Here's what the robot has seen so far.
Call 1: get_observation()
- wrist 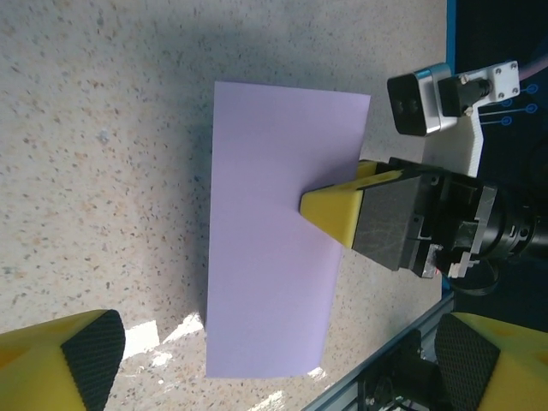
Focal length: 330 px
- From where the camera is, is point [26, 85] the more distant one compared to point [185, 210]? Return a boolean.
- False
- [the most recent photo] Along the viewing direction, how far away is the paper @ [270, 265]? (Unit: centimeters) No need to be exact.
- 22 cm
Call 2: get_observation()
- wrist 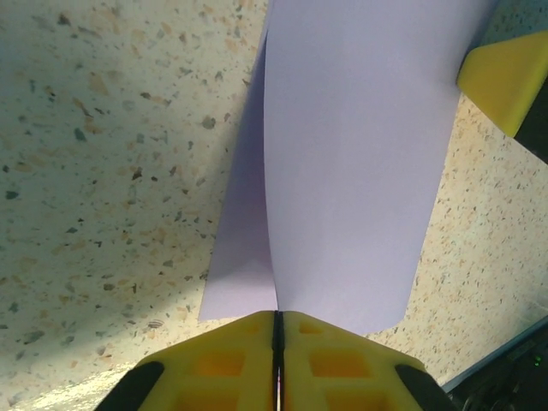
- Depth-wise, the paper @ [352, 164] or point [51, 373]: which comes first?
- Point [51, 373]
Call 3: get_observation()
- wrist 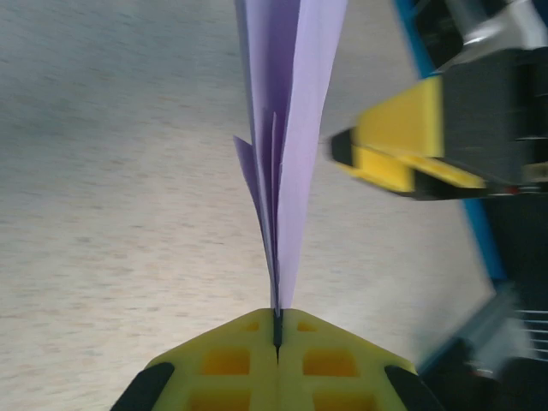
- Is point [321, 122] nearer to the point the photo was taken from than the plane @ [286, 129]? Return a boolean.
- False
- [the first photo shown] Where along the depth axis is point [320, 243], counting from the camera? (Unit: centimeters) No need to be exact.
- 22 cm
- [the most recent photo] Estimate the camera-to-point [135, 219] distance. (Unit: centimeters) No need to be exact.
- 27 cm
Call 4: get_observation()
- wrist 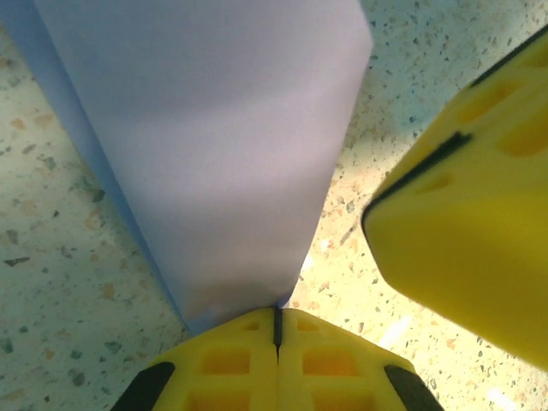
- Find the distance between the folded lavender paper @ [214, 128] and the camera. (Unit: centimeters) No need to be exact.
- 8 cm
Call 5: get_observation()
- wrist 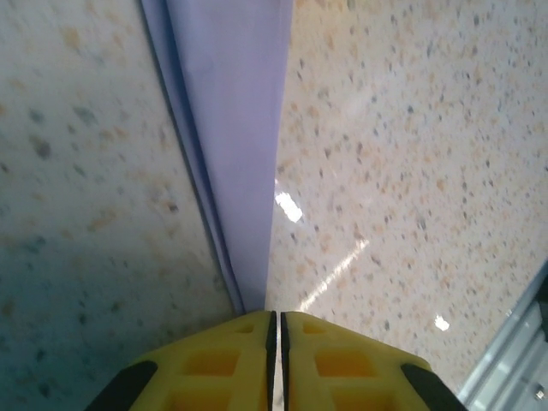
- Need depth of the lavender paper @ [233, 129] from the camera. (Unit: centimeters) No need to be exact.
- 8 cm
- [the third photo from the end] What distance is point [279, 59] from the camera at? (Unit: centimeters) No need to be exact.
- 9 cm
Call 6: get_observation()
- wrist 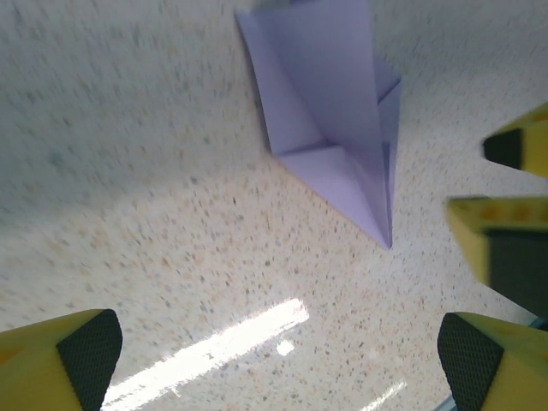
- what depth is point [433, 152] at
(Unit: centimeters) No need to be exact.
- 32 cm
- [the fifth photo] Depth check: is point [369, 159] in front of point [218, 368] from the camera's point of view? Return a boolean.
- False
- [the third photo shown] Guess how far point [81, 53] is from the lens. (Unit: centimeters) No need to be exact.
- 27 cm
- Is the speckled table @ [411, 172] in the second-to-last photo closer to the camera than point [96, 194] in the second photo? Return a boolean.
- False
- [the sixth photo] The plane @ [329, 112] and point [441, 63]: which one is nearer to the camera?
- The plane @ [329, 112]
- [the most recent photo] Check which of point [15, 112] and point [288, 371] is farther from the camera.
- Point [288, 371]
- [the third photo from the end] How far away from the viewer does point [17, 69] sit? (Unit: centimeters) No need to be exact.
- 7 cm
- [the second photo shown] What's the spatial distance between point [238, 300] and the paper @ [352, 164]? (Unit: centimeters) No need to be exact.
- 6 cm
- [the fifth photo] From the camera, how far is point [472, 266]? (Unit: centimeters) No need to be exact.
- 15 cm
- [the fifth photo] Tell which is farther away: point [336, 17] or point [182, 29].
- Point [336, 17]
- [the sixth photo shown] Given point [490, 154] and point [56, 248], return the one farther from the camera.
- Point [490, 154]
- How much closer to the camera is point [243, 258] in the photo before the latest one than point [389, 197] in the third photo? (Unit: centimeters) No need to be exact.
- 38 cm
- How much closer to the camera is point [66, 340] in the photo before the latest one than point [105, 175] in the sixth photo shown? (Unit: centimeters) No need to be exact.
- 11 cm
